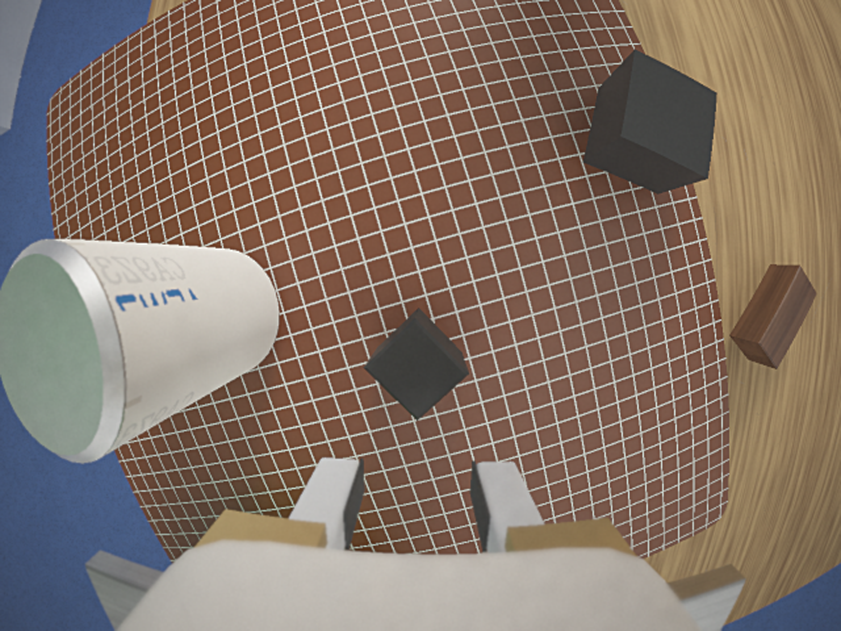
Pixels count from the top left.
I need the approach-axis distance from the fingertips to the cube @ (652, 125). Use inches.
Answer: Looks like 1.3 inches.
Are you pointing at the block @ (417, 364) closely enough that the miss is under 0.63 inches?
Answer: No
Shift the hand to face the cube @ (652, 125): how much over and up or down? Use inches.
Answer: 3.8 inches to the right and 4.9 inches up, then it's aligned.
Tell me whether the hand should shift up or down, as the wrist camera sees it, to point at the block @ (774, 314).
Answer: Direction: up.
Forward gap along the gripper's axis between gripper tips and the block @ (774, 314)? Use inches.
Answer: About 2.0 inches.
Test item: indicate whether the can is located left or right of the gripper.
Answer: The answer is left.
